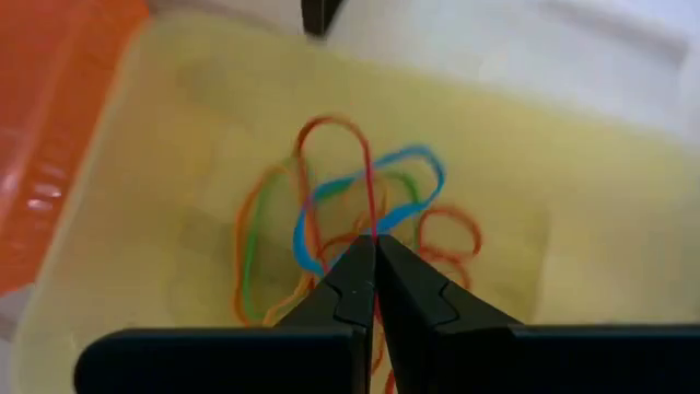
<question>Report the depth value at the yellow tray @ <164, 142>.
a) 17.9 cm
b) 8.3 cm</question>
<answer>a) 17.9 cm</answer>
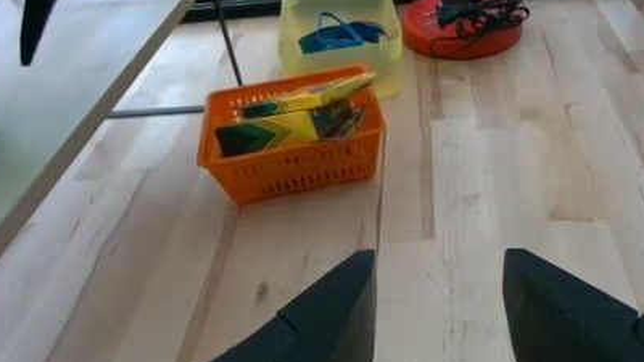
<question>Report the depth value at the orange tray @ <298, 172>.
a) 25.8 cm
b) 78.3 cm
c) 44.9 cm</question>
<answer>c) 44.9 cm</answer>
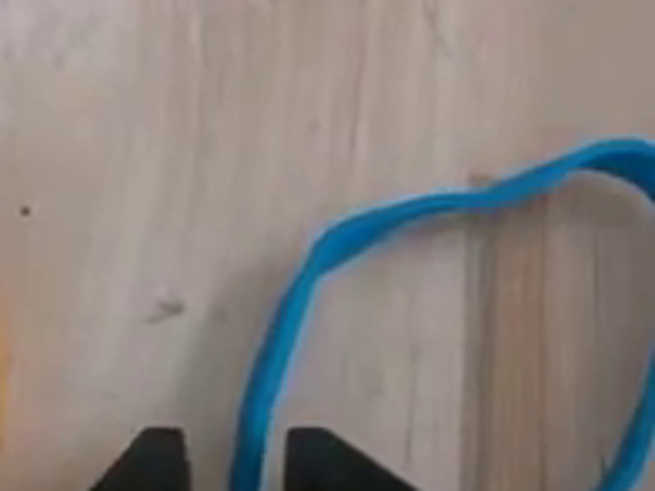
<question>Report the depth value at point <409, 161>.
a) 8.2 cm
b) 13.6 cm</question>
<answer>b) 13.6 cm</answer>
